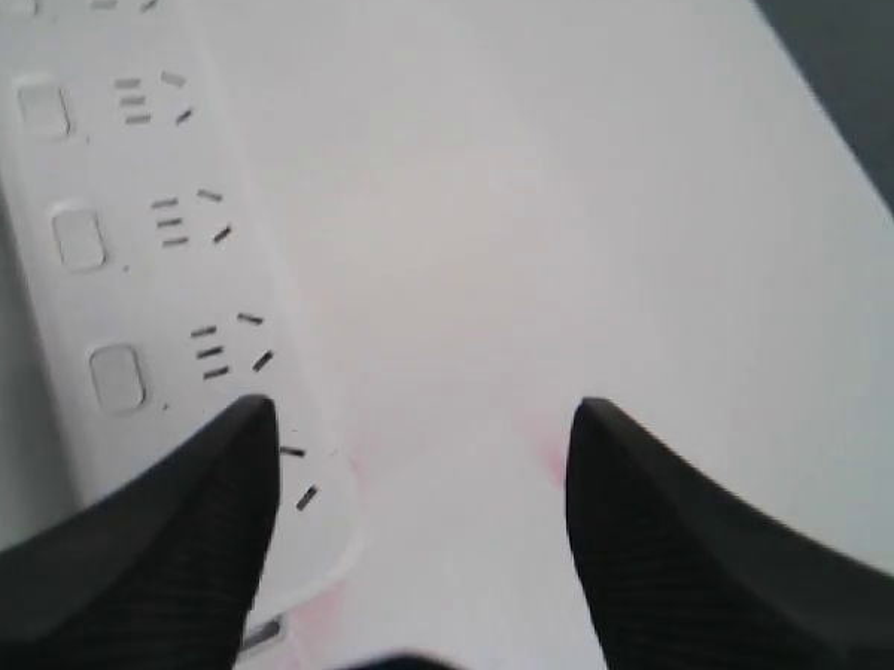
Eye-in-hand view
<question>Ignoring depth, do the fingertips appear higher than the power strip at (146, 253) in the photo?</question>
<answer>No.</answer>
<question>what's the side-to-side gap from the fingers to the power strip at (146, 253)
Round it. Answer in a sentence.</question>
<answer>It comes to 8 cm left.</answer>
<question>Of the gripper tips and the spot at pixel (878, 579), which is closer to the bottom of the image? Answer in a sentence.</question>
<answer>The spot at pixel (878, 579) is closer to the bottom edge than the gripper tips.</answer>
